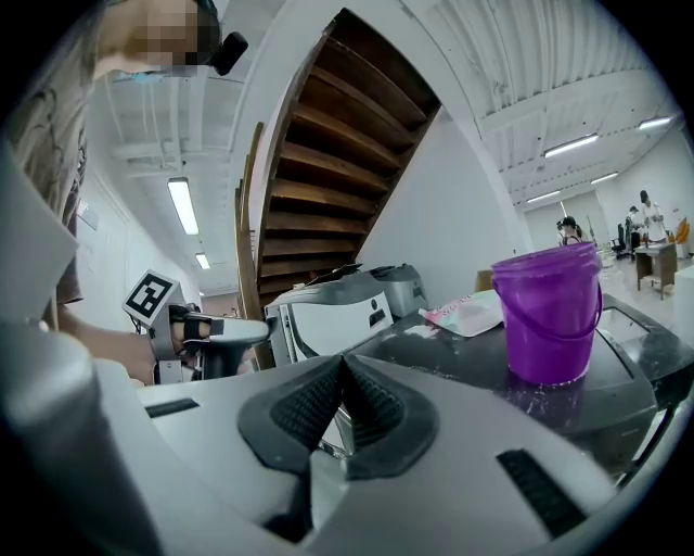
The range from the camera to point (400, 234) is 157.5 cm.
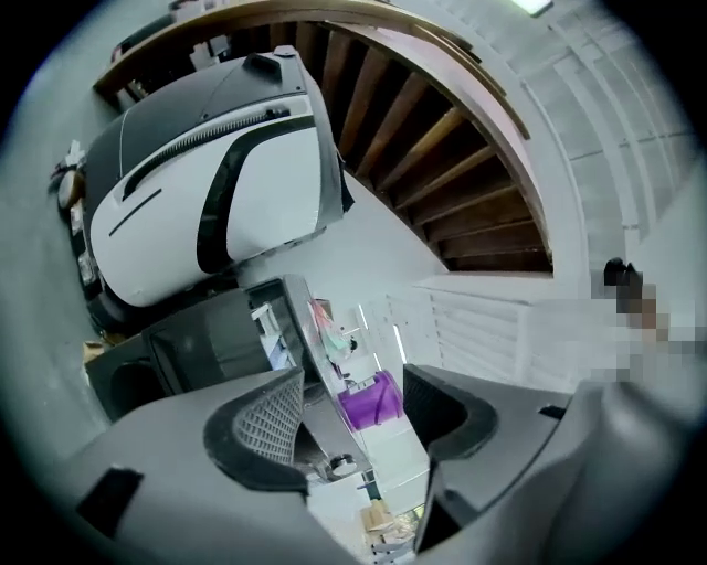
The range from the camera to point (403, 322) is 359.5 cm.
